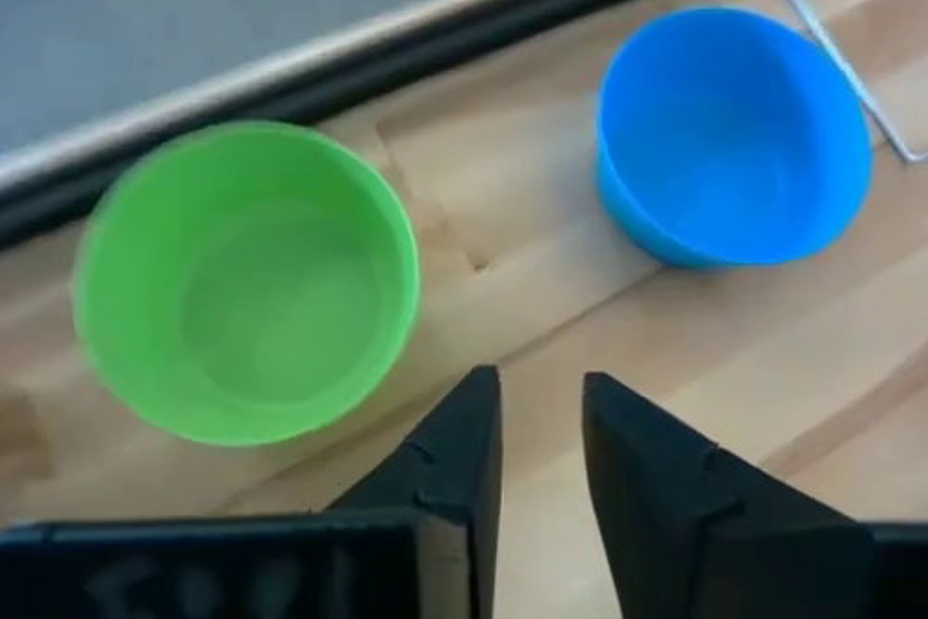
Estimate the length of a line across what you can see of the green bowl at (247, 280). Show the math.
Real size ≈ 11.9 cm
Edges: (84, 343), (409, 225)
Apparent size = sqrt((409 - 84)^2 + (343 - 225)^2) = 346 px
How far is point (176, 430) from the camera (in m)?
0.196
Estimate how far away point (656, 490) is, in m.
0.071
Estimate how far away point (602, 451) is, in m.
0.090
